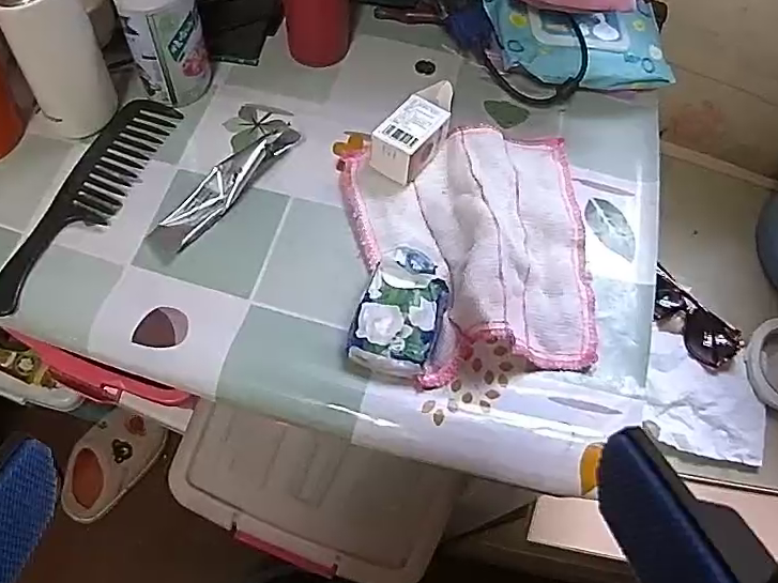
From the camera's view, a person staring at the silver foil wrapper hears 'look at the black comb'. Which way do they turn, right or left?
left

If a scanner read this picture from top to bottom, which of the floral tissue pack or the black comb would get scanned last?
the floral tissue pack

If you traced a finger across the picture starting from its right side, would it hit the black comb after the floral tissue pack?
yes

